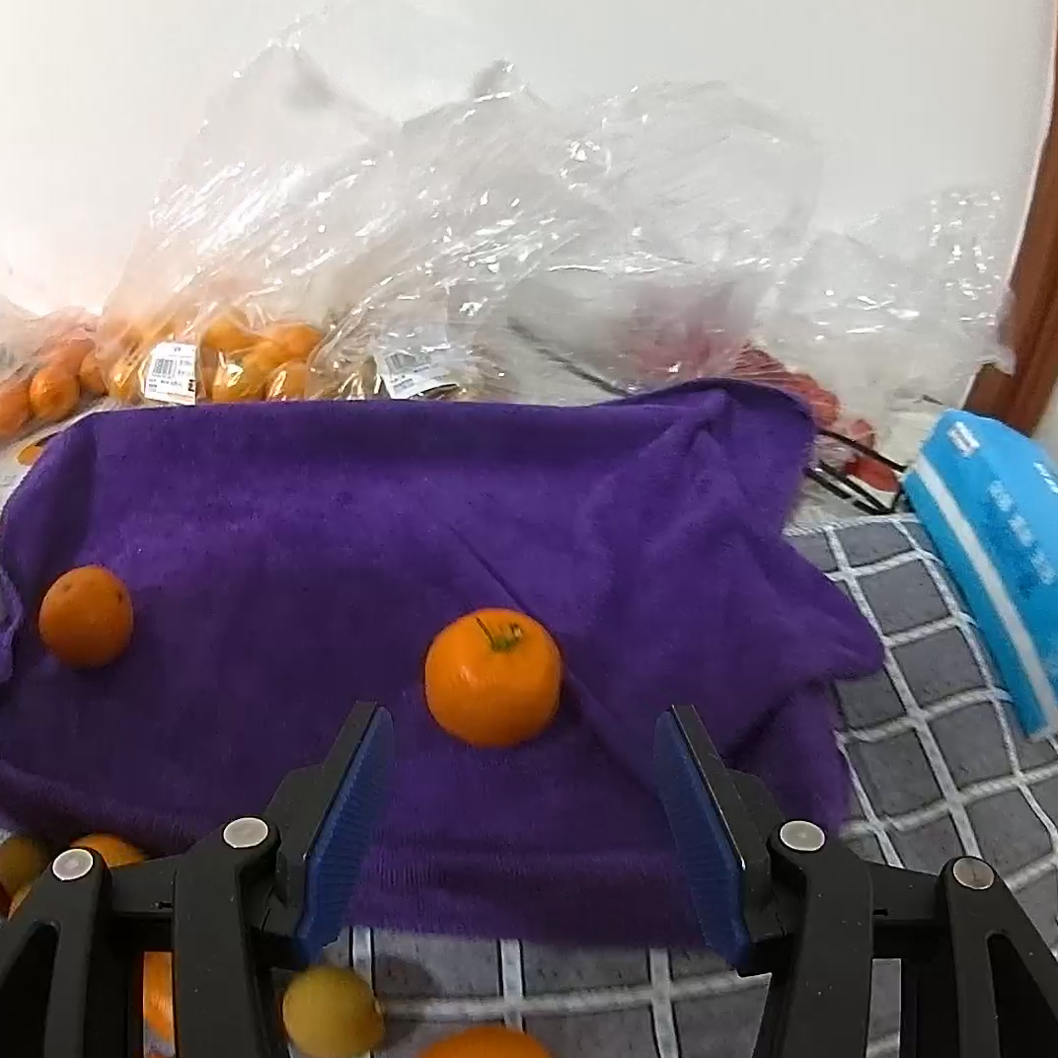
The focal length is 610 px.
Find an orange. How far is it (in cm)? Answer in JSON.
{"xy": [492, 672], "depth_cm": 17.1}
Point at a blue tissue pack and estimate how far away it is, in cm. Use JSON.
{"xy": [1019, 605], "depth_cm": 19.4}
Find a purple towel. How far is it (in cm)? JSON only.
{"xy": [295, 552], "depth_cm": 24.5}
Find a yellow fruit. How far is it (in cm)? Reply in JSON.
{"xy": [334, 1020], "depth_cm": 11.3}
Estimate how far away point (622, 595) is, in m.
0.231
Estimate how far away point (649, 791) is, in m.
0.176
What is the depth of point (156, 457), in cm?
26.5
